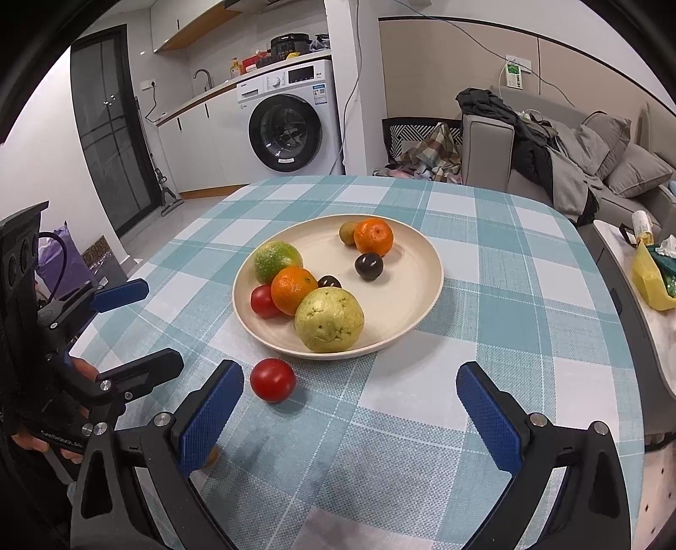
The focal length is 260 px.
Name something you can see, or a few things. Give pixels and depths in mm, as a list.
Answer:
- loose tomato [273, 380]: 157 mm
- washer [292, 119]: 1323 mm

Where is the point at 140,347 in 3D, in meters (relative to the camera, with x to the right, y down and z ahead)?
(-0.237, 0.062, 0.217)

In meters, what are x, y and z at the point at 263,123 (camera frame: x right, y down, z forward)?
(-0.508, -0.997, 1.226)

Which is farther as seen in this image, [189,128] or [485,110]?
[189,128]

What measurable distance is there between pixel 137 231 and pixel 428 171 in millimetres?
2429

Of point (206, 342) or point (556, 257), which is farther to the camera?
point (556, 257)

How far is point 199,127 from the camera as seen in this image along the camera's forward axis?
56.14 inches

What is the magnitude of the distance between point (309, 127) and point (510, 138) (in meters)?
0.97

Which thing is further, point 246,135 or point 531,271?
point 246,135

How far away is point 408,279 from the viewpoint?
247 millimetres

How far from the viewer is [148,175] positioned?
5.416 ft

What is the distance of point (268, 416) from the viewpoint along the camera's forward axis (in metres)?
0.16

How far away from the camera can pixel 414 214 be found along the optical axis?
35.0cm

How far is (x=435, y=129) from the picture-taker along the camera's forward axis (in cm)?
137.1

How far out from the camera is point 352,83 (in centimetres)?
97.3

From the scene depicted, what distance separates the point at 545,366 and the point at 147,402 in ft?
1.15

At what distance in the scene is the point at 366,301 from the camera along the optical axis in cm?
23.3

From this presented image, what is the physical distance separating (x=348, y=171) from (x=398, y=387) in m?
1.39
